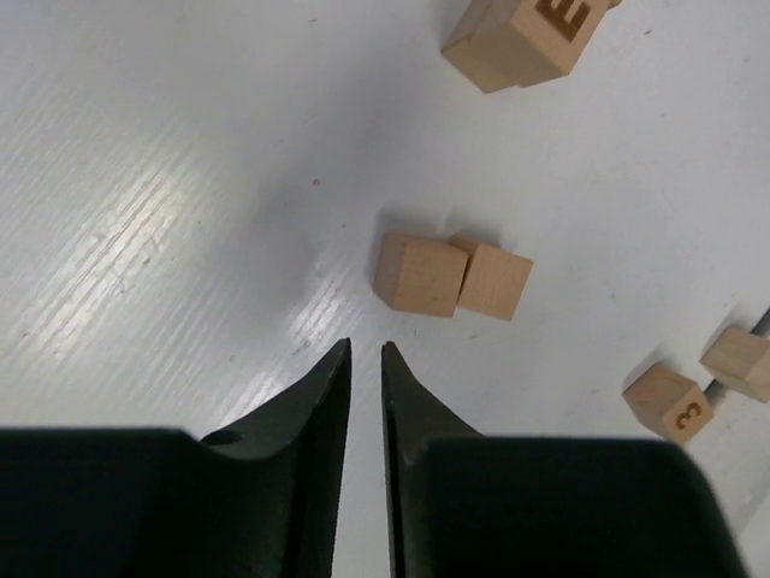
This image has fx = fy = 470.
If the camera were focused on the plain block at (507, 42), would switching to the plain light-tan wooden cube at (736, 360) mean focusing farther away? Return JSON.
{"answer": "yes"}
Is there more horizontal room between the plain light-tan wooden cube at (736, 360) and the right edge of the photo than between it and the left edge? Return JSON.
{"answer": "no"}
For a loop over y counting down from height-1 in top-left-origin pixel coordinates, which is reached first, the plain block at (507, 42) or the plain light-tan wooden cube at (736, 360)? Return JSON.
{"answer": "the plain light-tan wooden cube"}
From the camera's view, the plain block at (507, 42) is on which side of the plain light-tan wooden cube at (736, 360): left or right? Return JSON.
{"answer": "left"}
Suppose a leash fixed at the camera lets a toy go as far as the plain light-tan wooden cube at (736, 360) at most. Could the toy get to the plain block at (507, 42)? Return JSON.
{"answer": "yes"}
